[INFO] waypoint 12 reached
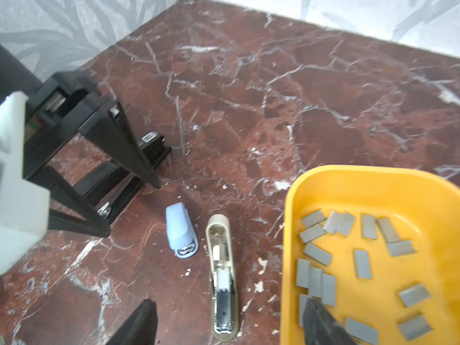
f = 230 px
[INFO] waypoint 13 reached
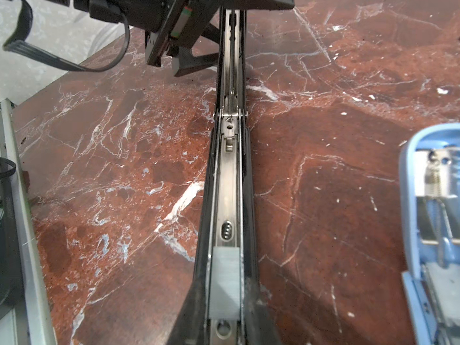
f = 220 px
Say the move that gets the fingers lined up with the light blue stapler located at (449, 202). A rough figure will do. Right 4 inches, up 1 inch.
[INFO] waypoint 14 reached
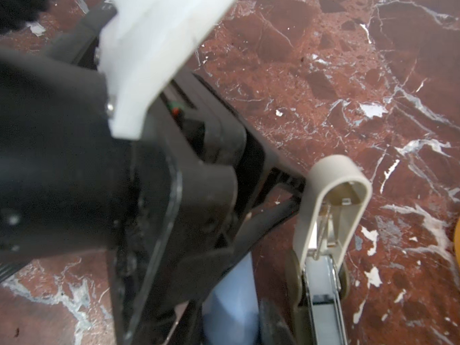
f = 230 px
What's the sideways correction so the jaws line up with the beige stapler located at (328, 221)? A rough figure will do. Right 2 inches.
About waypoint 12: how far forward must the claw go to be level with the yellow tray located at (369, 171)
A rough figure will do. 6 inches.
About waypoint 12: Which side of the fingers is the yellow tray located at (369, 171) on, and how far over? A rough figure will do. Right 6 inches.
